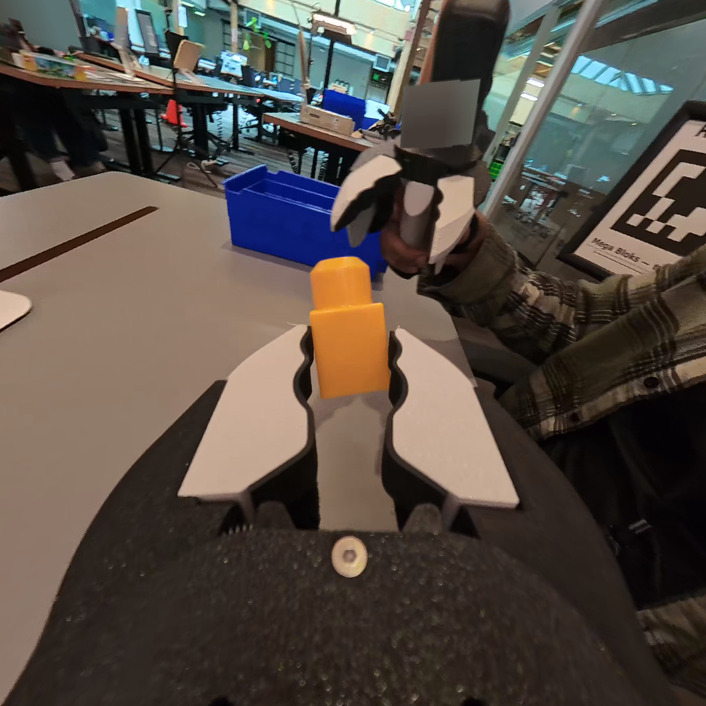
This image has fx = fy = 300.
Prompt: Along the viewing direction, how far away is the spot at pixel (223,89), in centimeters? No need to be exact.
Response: about 301cm

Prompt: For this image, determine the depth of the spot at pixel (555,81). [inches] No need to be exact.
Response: about 122in

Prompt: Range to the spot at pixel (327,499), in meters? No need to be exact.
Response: about 0.24m

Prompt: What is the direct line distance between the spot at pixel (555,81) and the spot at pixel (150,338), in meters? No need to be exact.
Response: about 4.60m

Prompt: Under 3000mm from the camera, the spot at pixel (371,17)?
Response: no

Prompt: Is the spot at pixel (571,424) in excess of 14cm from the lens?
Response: yes

